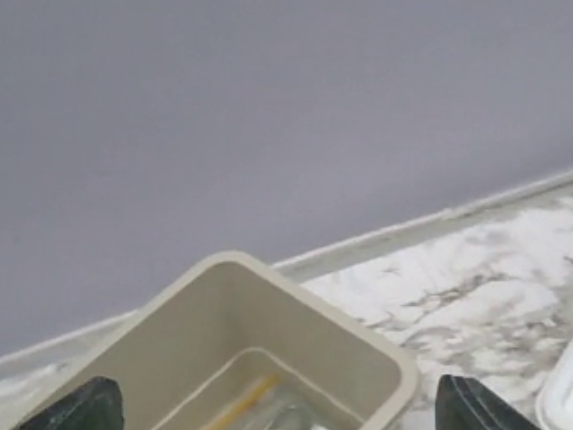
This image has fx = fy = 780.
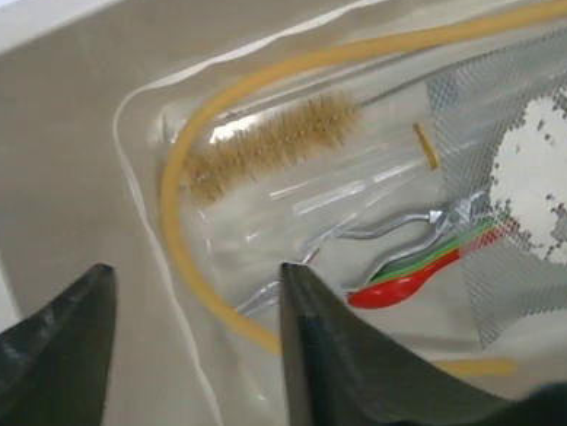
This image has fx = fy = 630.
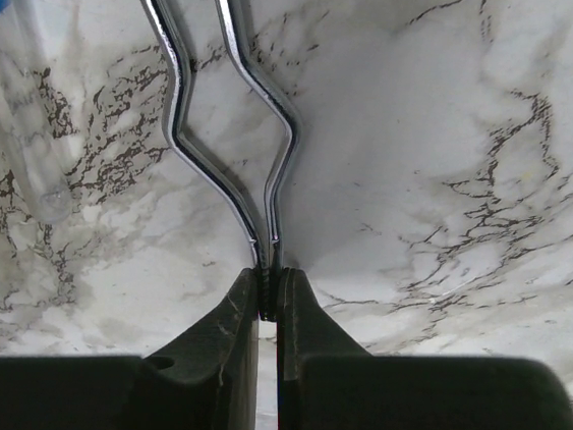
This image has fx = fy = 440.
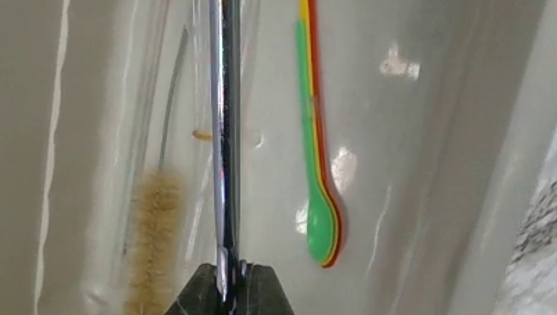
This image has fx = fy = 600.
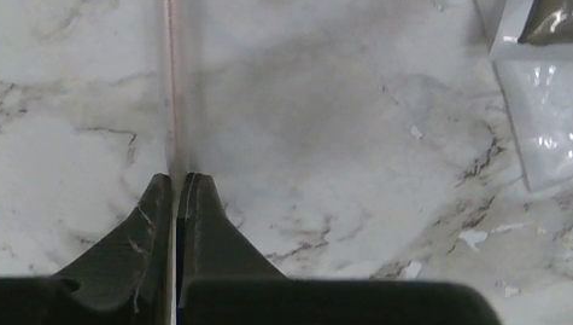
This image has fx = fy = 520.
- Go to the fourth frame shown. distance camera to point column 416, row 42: 289 mm
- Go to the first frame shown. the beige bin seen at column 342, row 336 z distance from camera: 542 mm
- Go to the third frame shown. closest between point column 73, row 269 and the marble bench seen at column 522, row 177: The marble bench seen at column 522, row 177
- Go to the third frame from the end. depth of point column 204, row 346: 81 mm
